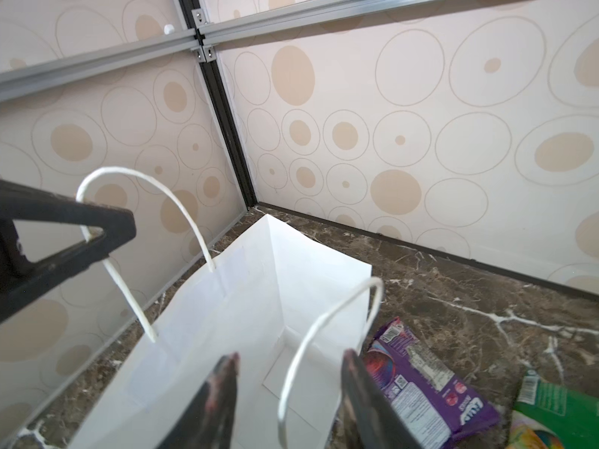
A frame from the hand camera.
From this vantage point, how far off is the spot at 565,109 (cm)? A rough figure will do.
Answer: 35
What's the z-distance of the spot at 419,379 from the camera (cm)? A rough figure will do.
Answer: 34
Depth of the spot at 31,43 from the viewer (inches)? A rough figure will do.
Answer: 14
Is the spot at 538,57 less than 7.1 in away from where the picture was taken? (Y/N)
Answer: N
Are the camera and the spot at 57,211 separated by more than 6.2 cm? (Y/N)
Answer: Y
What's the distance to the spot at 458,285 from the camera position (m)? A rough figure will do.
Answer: 0.48
